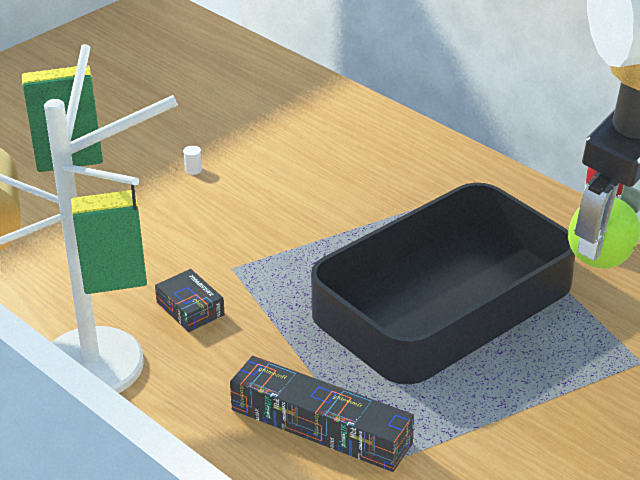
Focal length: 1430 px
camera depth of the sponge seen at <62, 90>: 1.43 m
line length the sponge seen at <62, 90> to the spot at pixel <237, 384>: 0.34 m
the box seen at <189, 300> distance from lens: 1.58 m
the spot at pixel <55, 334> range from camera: 1.58 m
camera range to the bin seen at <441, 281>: 1.64 m
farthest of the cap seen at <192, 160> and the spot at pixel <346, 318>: The cap seen at <192, 160>
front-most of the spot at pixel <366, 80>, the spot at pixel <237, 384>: The spot at pixel <237, 384>
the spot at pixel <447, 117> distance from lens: 2.18 m
